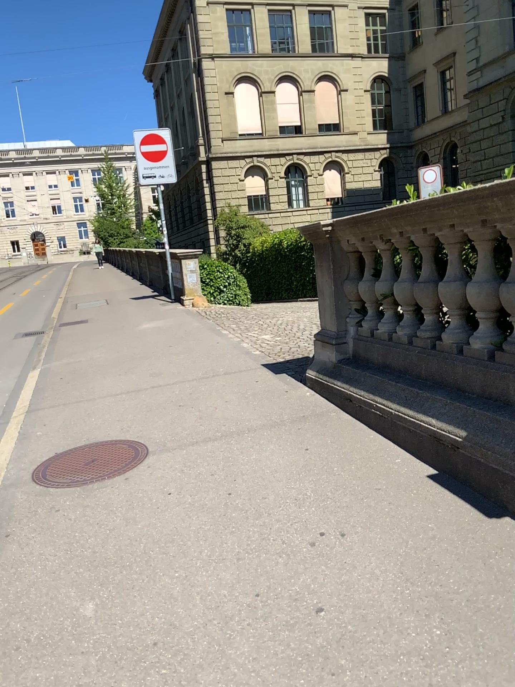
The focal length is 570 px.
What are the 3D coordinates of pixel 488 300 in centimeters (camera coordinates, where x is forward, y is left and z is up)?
(291, -117, 21)

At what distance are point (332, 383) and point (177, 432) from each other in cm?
120

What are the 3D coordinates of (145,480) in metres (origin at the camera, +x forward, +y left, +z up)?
(3.38, 0.67, -0.82)

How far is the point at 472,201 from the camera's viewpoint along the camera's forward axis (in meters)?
2.75

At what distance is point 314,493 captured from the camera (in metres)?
2.96

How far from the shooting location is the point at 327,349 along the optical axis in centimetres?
469

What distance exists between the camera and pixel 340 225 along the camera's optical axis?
165 inches

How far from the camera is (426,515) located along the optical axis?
2.62m

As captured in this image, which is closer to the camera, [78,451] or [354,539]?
[354,539]

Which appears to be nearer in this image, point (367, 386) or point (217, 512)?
point (217, 512)

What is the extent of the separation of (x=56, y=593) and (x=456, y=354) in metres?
2.34

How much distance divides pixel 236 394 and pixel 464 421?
223cm

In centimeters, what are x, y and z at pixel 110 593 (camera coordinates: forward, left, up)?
(231, 60, -102)

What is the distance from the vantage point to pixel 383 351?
13.0 ft

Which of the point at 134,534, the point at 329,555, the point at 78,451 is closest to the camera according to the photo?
the point at 329,555

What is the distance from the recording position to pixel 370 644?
1882 mm

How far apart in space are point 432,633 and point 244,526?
3.46 feet

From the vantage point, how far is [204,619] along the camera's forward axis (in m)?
2.09

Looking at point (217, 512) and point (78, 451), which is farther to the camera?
point (78, 451)

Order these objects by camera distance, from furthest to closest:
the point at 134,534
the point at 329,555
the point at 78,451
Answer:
the point at 78,451 > the point at 134,534 > the point at 329,555

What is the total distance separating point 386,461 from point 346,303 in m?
1.58

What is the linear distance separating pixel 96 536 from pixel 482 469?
1.88 metres

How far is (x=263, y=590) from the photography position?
222 centimetres
